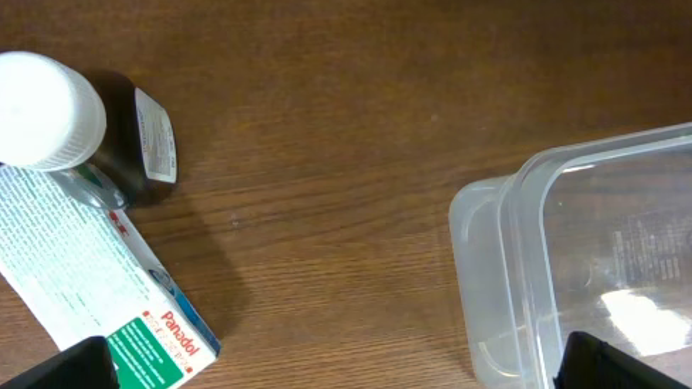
Prompt: For a narrow frame that holds only half the photo, left or right, which half should go in so the part of the green-and-white cardboard medicine box located at (85,288) is excluded?
Response: Right

Prompt: When the green-and-white cardboard medicine box located at (85,288) is dragged toward the photo's centre, which side of it leads, right or left?
Response: Right

